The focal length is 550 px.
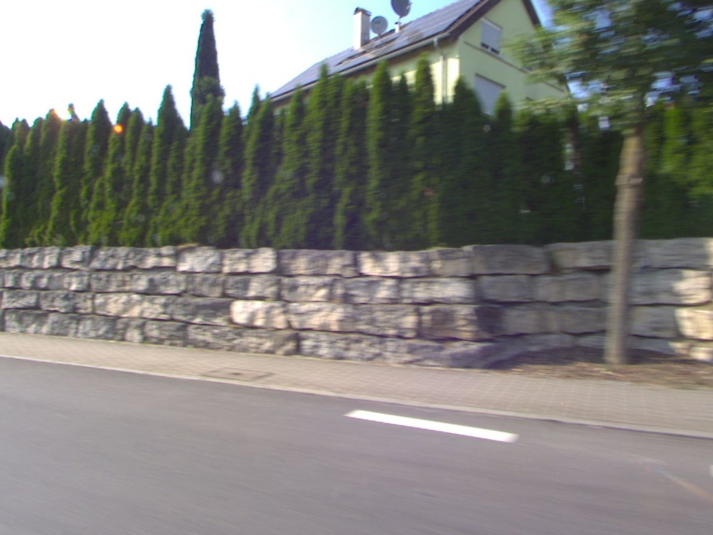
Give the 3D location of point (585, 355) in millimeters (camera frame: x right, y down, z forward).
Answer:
(3399, 1250, 8272)

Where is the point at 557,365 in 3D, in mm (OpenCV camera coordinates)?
(2786, 1304, 7736)

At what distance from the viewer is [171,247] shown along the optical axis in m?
10.8

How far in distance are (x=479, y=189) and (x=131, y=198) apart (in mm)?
7420

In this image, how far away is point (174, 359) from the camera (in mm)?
8605

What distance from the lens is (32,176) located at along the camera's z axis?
13.1 metres

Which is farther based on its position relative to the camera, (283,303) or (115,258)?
(115,258)

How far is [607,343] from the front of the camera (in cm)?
857

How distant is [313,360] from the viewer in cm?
862

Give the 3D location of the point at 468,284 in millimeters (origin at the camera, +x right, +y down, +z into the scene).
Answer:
(1656, 239, 8222)

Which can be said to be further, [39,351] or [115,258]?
[115,258]

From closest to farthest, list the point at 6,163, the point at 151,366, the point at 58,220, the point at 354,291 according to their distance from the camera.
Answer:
the point at 151,366, the point at 354,291, the point at 58,220, the point at 6,163

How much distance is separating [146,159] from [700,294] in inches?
410

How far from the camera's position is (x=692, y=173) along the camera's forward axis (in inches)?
347

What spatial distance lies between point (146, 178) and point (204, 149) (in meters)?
1.64

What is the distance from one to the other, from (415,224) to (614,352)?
11.3 ft

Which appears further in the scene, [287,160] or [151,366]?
[287,160]

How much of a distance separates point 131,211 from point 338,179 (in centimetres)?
488

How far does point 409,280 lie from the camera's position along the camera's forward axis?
8.63m

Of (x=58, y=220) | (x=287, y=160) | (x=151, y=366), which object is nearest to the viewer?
(x=151, y=366)

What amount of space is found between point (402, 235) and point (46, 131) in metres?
9.61

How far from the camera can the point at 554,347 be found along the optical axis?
8526 millimetres

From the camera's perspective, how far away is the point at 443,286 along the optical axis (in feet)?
27.5
